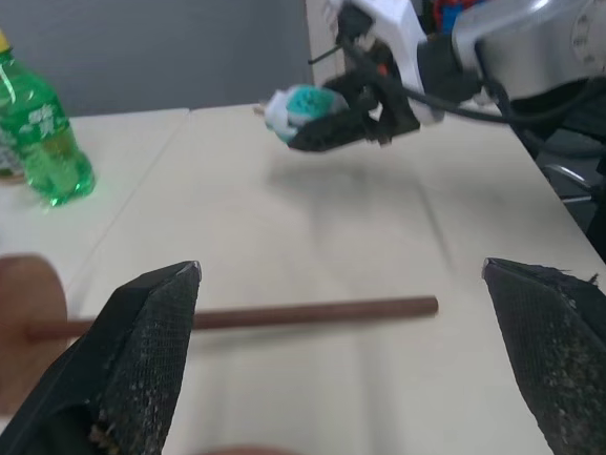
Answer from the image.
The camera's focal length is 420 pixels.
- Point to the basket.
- I don't see any basket in this image.
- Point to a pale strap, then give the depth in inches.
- I can't tell, because I don't see any pale strap.
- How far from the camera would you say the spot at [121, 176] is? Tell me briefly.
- 18.7 in from the camera.
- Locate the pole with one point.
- [289, 316]
